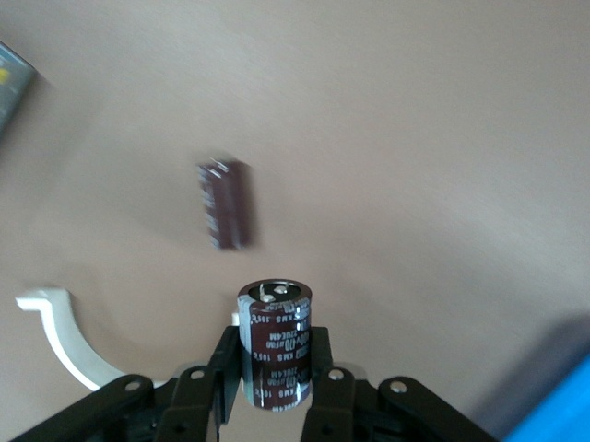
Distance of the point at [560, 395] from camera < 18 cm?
no

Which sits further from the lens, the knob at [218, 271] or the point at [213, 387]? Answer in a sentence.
I can't tell, because I don't see any knob.

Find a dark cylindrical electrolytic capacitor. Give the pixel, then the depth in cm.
[274, 346], 13.9 cm

